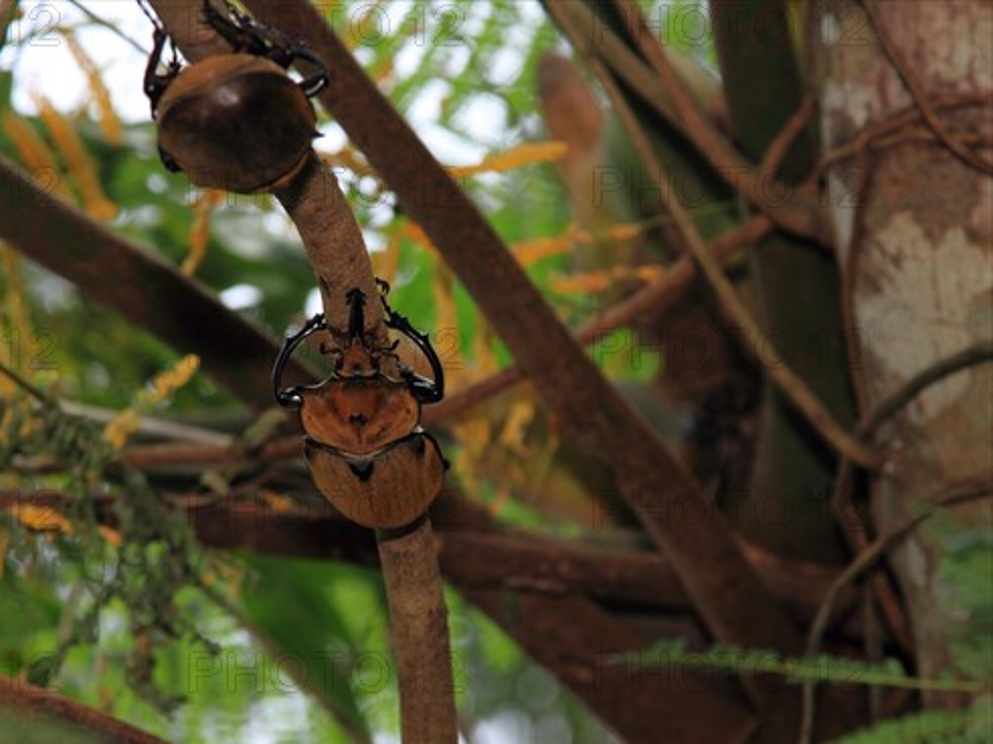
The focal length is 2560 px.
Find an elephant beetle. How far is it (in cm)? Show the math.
Location: (381, 480)
Endpoints: (314, 480), (443, 480)
Apparent span = 443 - 314 = 129 px
Actual span ~ 4.3 cm
Distance from the camera = focal length * actual span / apparent span = 2560 * 4.3 / 129 = 85.3 cm
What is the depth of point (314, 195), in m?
0.831
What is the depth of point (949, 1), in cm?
125.1
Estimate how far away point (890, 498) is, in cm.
126.4
